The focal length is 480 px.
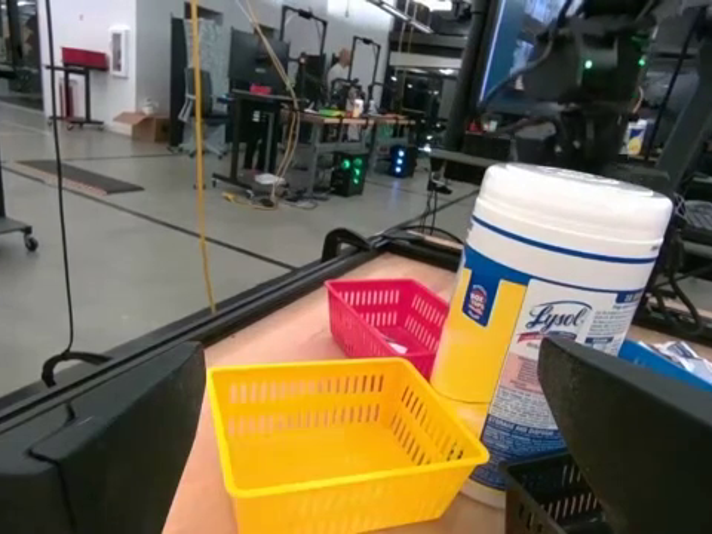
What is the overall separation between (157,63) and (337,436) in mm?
5053

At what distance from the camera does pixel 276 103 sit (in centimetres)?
362.4

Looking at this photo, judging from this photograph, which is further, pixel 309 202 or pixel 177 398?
pixel 309 202

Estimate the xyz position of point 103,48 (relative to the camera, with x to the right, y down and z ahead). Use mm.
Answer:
(-2411, -2085, 4410)

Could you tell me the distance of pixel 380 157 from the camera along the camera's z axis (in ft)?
15.806

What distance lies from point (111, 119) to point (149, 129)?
1.317 ft

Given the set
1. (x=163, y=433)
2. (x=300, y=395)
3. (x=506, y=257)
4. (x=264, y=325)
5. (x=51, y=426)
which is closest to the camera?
(x=51, y=426)

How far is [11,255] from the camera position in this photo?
7.087 feet

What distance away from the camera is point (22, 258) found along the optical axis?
2.146 meters

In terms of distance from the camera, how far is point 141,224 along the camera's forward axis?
2.720 metres

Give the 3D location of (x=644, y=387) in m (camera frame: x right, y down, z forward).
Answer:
(0.046, 0.019, 0.079)

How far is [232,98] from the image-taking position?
140.10 inches

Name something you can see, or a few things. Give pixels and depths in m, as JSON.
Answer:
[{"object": "yellow tray", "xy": [328, 423], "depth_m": 0.349}]

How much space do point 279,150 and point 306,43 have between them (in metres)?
1.185

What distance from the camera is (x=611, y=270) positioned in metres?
0.246

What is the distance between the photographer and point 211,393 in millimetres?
296

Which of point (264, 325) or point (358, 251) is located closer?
point (264, 325)

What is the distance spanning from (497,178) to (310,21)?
459.2cm
